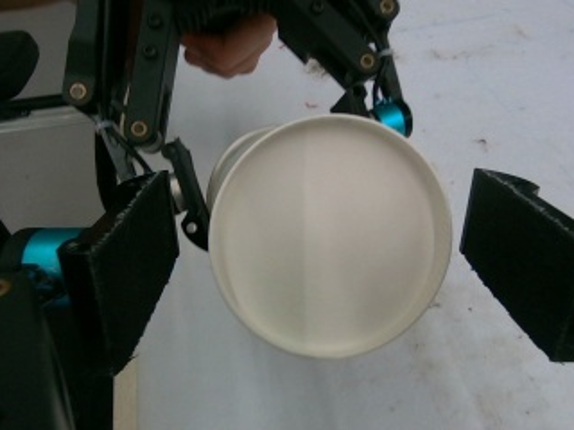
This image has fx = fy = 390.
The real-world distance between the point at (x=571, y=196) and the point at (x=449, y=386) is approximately 161 mm.
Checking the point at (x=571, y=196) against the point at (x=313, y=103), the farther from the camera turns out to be the point at (x=313, y=103).
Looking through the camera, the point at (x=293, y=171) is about 89 mm away.
